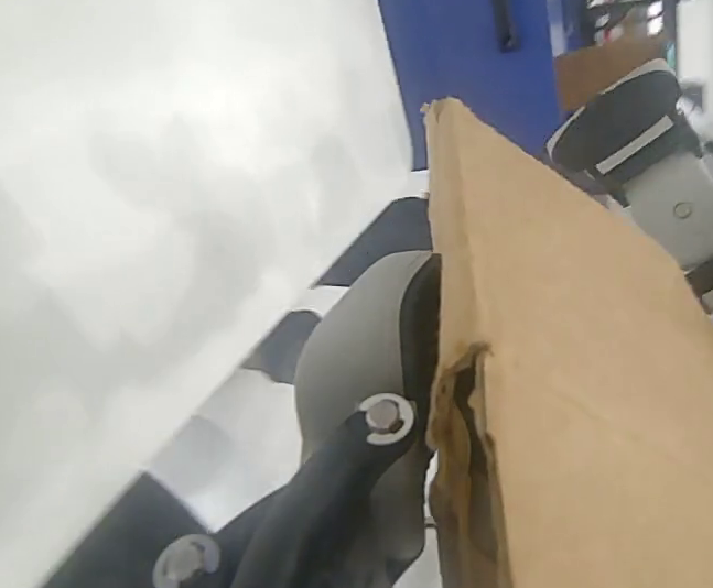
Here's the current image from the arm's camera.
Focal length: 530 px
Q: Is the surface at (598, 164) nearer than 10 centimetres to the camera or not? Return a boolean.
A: false
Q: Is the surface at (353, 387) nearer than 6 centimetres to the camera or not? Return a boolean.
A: false
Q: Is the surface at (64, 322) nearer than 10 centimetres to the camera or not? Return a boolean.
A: false
